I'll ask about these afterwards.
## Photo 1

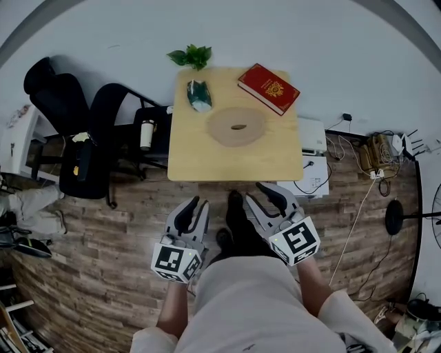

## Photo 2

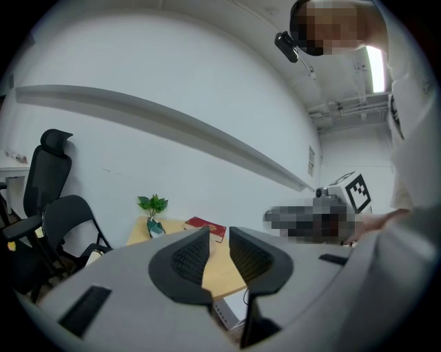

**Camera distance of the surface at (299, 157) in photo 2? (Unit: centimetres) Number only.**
142.0

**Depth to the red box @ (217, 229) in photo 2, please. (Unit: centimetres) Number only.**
71.1

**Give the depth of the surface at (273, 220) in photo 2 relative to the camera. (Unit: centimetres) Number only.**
15.6

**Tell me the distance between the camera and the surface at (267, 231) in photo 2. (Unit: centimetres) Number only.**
132.4

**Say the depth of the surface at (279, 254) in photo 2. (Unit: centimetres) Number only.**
4.8

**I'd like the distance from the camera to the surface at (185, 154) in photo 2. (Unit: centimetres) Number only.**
78.4

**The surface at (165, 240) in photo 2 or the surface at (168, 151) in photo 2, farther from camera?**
surface at (168, 151) in photo 2

